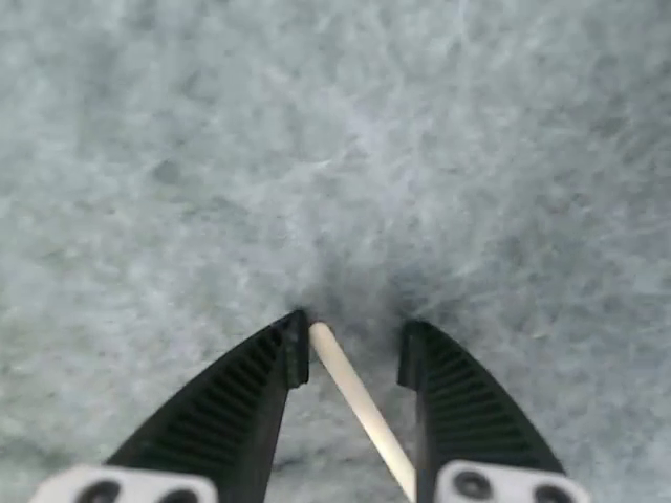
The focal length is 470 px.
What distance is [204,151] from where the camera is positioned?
0.110 meters

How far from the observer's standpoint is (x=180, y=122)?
0.107 m

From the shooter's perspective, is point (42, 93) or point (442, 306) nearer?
point (42, 93)

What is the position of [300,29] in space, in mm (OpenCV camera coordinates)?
(-7, -47, 102)

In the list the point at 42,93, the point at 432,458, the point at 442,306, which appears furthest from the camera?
the point at 442,306

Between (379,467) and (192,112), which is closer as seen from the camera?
(192,112)

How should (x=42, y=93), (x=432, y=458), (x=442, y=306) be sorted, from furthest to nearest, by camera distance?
(x=442, y=306) → (x=42, y=93) → (x=432, y=458)

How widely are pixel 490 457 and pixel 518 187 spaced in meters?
0.065

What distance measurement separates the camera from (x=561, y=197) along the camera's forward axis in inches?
4.65

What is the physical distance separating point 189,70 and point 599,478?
0.172 metres

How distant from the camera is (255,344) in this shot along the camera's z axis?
0.109 m

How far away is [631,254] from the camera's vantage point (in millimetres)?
125

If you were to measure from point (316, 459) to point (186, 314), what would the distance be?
60 mm

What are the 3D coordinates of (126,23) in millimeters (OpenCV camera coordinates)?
(-43, -47, 100)

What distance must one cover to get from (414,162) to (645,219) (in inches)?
2.43

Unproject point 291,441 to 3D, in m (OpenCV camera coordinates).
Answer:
(-0.012, 0.057, 0.140)

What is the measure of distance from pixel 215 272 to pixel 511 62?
0.282ft

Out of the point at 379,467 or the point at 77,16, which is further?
the point at 379,467

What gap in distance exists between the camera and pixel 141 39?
101mm

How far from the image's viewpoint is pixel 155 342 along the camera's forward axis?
125 mm

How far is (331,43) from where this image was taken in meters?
0.104

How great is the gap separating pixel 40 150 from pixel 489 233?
108 mm

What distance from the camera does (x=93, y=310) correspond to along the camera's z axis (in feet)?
0.399
